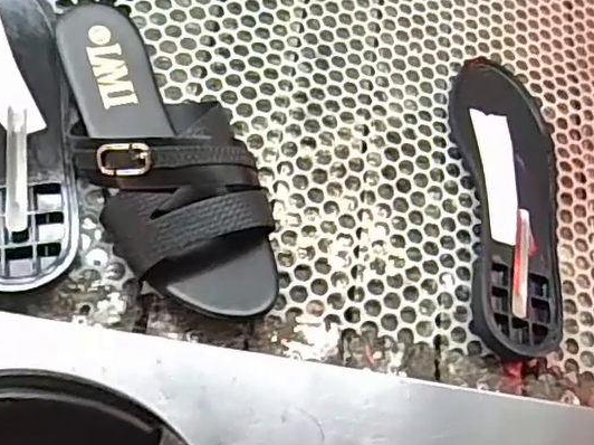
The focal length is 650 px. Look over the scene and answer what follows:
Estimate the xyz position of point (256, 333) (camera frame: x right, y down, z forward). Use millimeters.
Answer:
(-25, 71, 428)

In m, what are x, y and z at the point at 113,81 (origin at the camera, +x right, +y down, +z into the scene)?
(-0.121, -0.095, 0.445)

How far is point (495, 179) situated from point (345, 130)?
123 millimetres

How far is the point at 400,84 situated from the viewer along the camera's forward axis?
524 mm

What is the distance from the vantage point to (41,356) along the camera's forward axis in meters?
0.375

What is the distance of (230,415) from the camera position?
37.8cm

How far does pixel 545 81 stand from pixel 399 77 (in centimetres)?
14.3

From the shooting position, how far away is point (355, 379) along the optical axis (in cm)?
39.9

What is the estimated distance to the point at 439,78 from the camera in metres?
0.535

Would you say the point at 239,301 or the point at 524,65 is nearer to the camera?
the point at 239,301

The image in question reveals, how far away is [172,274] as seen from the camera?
0.416 metres

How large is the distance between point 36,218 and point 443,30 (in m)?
0.360

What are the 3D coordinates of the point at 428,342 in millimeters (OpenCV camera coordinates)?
(91, 82, 447)

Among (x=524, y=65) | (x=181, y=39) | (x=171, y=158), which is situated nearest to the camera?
(x=171, y=158)

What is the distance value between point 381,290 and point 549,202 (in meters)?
0.164

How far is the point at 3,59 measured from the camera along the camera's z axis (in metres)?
0.447

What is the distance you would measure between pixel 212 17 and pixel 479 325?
303 mm

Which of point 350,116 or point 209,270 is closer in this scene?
point 209,270

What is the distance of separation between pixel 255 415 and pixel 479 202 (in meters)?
0.232

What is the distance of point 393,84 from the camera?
0.521 meters

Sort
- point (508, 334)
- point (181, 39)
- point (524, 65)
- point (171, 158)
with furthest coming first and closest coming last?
point (524, 65)
point (181, 39)
point (508, 334)
point (171, 158)

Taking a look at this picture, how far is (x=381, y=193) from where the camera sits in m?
0.482

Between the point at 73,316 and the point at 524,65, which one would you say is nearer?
the point at 73,316
